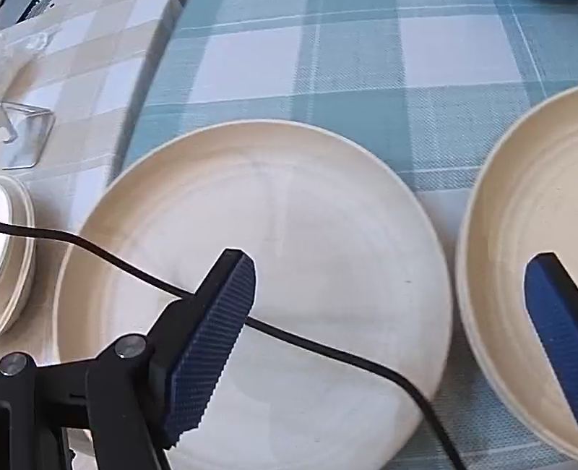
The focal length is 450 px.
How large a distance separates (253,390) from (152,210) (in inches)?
4.24

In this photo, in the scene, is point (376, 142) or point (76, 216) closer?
point (376, 142)

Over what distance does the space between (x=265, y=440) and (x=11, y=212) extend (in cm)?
27.9

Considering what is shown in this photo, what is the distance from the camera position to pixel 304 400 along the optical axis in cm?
18.1

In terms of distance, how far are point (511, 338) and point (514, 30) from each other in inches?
8.12

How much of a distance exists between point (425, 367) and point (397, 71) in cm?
17.7

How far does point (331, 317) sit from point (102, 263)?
124 millimetres

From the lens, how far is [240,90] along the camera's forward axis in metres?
0.27

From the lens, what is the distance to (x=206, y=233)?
8.99 inches

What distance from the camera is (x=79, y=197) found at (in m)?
0.38

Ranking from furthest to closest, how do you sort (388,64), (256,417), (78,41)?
(78,41) → (388,64) → (256,417)

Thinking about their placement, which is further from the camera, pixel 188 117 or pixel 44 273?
pixel 44 273

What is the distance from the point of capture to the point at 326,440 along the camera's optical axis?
0.17 metres

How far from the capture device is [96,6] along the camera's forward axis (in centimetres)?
54.0

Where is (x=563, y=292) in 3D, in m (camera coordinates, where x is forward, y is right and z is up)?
(0.083, 0.058, -0.015)

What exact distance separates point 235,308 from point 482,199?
0.12m

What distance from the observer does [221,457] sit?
17.8 cm

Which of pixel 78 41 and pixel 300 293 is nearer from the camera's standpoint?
pixel 300 293

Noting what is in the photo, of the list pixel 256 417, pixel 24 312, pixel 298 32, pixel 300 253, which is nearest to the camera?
pixel 256 417

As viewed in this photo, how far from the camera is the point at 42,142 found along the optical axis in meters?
0.43

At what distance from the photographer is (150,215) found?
234 mm

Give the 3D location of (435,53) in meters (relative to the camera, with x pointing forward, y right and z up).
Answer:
(0.249, 0.090, 0.112)

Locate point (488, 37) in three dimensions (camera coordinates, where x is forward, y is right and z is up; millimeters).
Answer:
(245, 127, 126)
